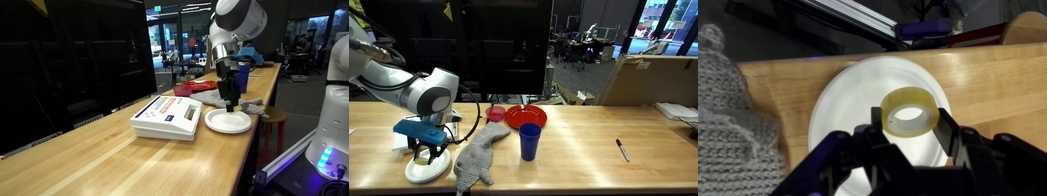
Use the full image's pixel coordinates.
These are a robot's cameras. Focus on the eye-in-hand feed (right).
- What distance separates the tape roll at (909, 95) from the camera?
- around 5.9in
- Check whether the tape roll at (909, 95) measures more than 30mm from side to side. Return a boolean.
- true
